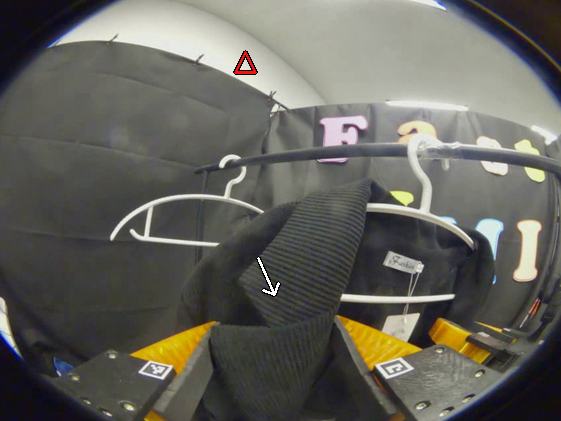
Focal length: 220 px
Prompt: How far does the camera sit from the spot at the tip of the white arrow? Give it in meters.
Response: 0.109

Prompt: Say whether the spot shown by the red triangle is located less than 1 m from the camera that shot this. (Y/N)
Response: N.

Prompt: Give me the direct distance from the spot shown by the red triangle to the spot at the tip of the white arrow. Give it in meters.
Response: 2.365

